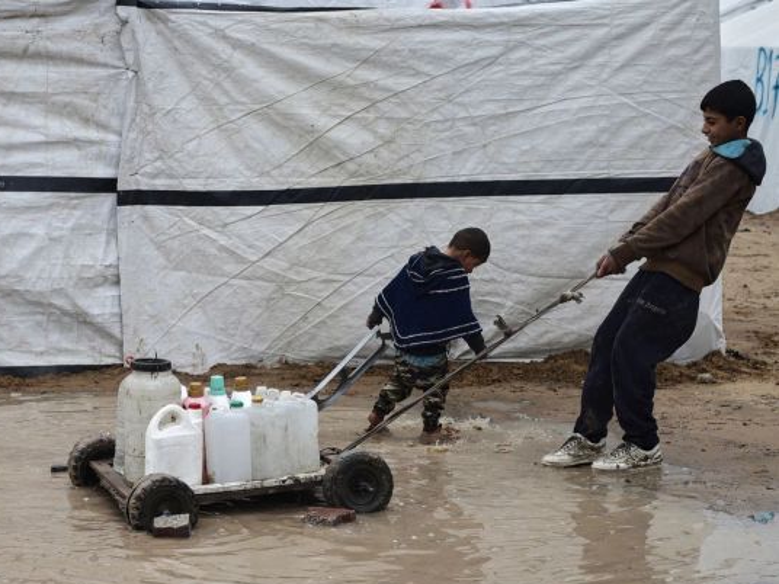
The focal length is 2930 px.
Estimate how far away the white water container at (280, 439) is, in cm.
1099.2
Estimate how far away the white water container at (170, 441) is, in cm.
1065.6
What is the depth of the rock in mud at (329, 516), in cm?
1069.5
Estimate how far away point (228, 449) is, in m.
10.852
